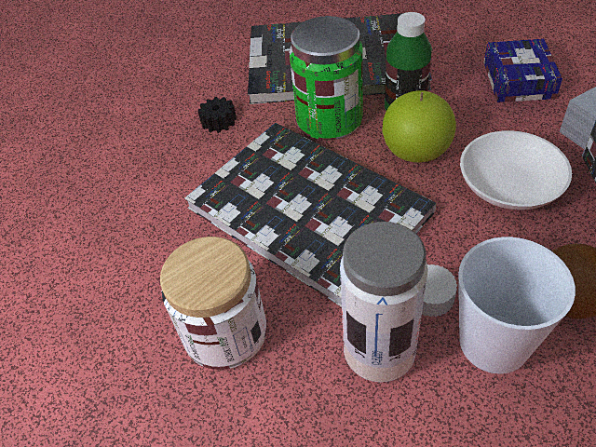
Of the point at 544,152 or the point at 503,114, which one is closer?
the point at 544,152

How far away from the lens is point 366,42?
82.5 centimetres

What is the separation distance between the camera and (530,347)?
0.470m

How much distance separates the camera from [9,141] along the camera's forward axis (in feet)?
2.542

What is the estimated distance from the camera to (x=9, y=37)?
3.080 feet

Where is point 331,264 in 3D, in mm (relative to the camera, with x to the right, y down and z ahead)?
(32, 41, 586)

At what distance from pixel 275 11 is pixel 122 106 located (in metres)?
0.291

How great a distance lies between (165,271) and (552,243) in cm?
38.3

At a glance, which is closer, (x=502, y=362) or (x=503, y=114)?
(x=502, y=362)

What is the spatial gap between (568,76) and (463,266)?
0.428m

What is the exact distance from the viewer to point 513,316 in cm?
54.0

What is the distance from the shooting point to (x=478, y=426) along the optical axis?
0.490 metres

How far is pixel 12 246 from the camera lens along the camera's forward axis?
657 mm

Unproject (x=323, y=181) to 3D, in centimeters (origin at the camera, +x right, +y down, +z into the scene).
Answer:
(2.8, -4.7, 66.0)

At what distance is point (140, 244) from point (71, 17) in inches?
20.35

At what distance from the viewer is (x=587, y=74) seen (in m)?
0.767

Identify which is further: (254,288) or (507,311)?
(507,311)
